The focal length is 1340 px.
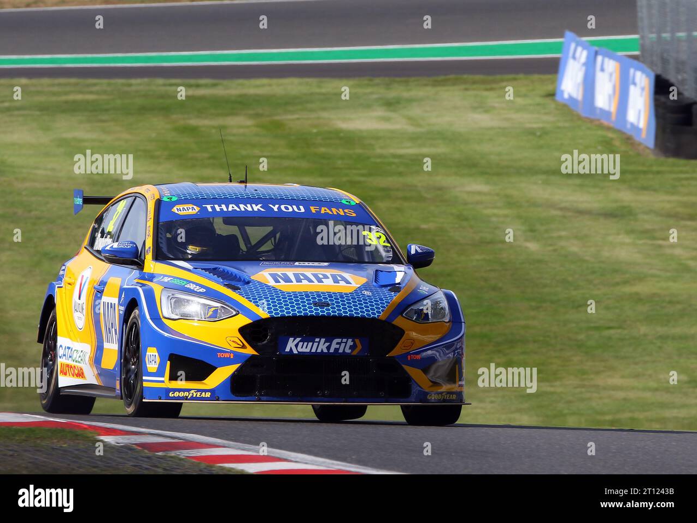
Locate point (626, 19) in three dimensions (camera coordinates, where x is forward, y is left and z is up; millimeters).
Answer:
(31700, -6548, 5704)

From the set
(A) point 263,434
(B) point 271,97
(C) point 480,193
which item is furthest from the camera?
(B) point 271,97

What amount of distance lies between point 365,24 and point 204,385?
2487 cm

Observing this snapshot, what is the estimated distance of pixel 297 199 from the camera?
9.76m

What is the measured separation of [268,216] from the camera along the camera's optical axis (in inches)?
372

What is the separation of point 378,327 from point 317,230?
1.31 meters

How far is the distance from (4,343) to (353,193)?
7.35 metres

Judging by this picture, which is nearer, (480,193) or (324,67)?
(480,193)

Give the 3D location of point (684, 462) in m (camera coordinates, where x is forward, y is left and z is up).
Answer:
(7.91, -1.98, -1.18)

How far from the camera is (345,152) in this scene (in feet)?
79.6

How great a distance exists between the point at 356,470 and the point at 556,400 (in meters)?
7.75

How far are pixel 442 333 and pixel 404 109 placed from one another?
1935 cm

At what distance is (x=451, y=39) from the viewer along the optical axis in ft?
104

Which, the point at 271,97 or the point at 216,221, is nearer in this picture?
the point at 216,221

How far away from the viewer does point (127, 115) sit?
26.8m

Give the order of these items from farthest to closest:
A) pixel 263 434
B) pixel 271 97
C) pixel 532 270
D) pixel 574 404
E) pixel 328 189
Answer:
pixel 271 97 > pixel 532 270 > pixel 574 404 > pixel 328 189 > pixel 263 434

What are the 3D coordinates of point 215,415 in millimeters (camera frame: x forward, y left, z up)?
(14825, 1466, -1698)

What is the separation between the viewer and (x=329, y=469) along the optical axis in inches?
277

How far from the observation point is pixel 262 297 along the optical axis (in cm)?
831

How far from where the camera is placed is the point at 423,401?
864cm

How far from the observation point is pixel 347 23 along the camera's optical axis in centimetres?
3241

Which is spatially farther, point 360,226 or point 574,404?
point 574,404
